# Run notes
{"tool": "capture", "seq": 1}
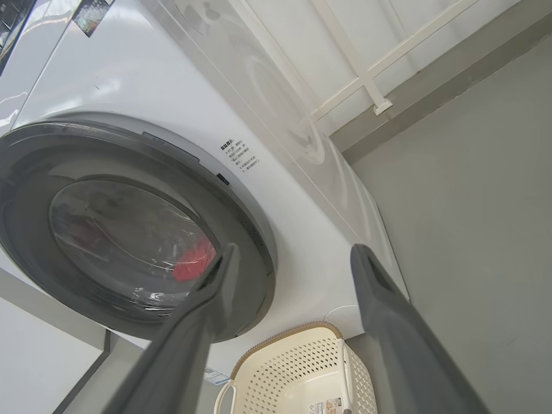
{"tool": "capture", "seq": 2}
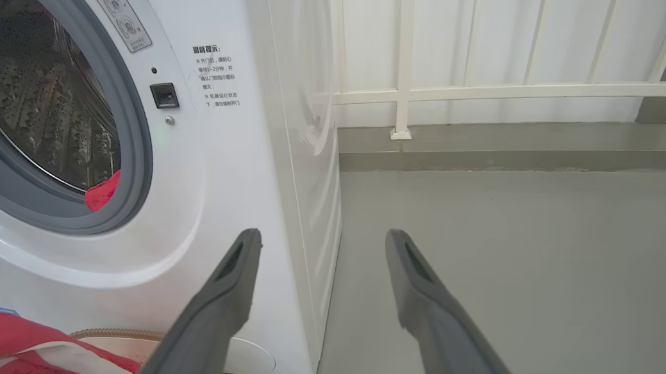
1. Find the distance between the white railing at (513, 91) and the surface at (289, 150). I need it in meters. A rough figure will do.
1.07
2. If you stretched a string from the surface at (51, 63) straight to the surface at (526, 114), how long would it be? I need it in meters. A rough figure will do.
1.47
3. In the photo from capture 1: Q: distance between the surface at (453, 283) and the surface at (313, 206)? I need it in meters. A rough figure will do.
0.38
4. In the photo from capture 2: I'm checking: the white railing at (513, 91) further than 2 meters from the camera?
No.
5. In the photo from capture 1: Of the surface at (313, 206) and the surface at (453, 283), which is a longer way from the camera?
surface at (453, 283)
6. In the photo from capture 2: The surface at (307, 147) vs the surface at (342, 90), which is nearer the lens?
surface at (307, 147)
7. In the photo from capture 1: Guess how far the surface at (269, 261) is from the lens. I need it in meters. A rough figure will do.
0.42
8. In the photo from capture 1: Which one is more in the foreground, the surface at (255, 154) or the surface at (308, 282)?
surface at (255, 154)
